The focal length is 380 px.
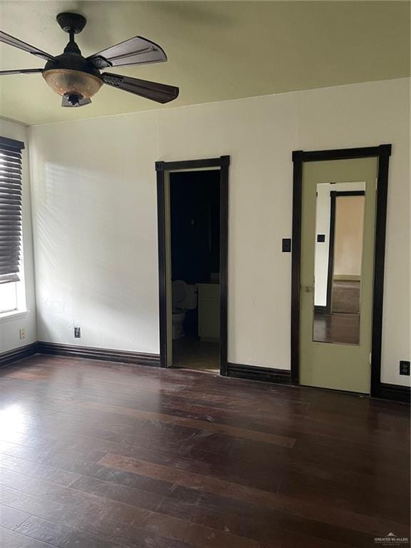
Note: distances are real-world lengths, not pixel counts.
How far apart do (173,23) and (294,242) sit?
1.97 meters

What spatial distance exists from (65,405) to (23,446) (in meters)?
0.62

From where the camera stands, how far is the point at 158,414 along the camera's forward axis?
9.99 feet

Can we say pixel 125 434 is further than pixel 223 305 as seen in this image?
No

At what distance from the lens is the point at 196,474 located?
229 centimetres

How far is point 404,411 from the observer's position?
3068 millimetres

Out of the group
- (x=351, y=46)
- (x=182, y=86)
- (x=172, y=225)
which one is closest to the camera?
(x=351, y=46)

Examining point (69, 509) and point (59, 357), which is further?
point (59, 357)

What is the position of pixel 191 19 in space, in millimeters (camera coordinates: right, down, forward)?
(-80, -1461, 2207)

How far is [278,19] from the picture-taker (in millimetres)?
2205

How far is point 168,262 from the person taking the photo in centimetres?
400

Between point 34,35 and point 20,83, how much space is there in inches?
31.9

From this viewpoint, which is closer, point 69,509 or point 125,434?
point 69,509

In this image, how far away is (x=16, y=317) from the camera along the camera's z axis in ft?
14.3

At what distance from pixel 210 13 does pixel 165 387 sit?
2918mm

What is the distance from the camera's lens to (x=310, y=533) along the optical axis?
184cm

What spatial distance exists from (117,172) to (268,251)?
1.83 meters

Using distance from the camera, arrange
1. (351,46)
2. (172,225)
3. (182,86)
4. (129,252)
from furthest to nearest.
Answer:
(172,225) → (129,252) → (182,86) → (351,46)

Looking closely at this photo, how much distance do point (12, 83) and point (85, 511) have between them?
10.2 feet

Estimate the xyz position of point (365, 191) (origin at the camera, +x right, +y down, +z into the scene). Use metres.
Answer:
(1.36, -0.70, 3.25)

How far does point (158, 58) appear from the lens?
200cm

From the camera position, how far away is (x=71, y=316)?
4.47m

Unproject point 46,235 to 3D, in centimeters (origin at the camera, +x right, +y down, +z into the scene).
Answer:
(-185, -45, 449)
